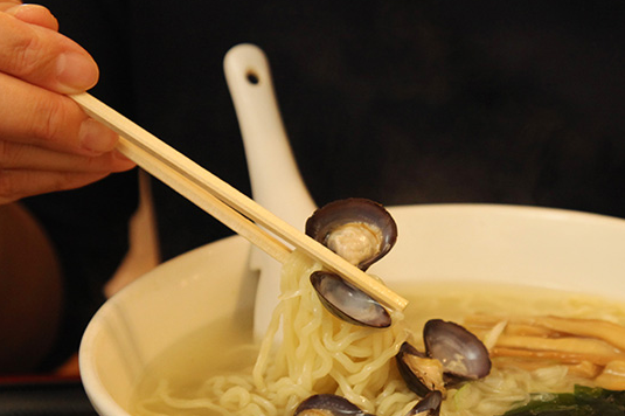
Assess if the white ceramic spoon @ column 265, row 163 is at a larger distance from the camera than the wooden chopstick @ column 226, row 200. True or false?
true

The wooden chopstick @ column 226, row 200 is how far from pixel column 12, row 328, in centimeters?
20.0 centimeters

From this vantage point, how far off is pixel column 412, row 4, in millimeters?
550 millimeters

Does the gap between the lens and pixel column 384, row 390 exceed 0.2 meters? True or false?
true

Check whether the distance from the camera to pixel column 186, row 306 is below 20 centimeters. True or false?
false

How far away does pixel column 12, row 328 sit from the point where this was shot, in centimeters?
47.5 centimeters

